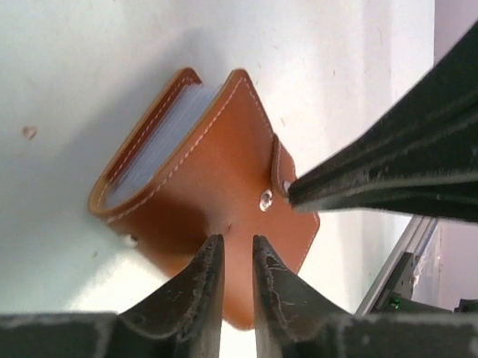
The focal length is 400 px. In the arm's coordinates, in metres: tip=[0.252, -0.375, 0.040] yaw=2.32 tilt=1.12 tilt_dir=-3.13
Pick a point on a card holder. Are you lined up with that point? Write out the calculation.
Card holder: at (194, 180)
Spot straight below the gripper: (174, 231)
Gap right in the image ≈ -0.015 m, ignoring height (the point only appears right of the landing spot because of the viewpoint)
Gap up in the image ≈ 0.025 m
Image right, in the arm's axes = (cos(yaw), sin(yaw)) = (cos(2.32), sin(2.32)) = (-0.681, 0.732)
Image up, in the arm's axes = (-sin(yaw), cos(yaw)) = (-0.732, -0.681)
Move = gap right * image right + gap up * image up = -0.015 * (-0.681, 0.732) + 0.025 * (-0.732, -0.681) = (-0.008, -0.028) m
New position = tip + move = (0.252, -0.375) + (-0.008, -0.028) = (0.244, -0.403) m
Length of the move = sqrt((-0.008)^2 + (-0.028)^2) = 0.029 m
Lined up (within 0.02 m)? 0.029 >= 0.02, so no
